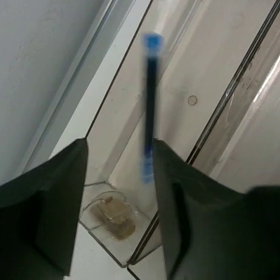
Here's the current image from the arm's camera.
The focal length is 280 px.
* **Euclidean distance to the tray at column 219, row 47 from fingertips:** 12.7 cm
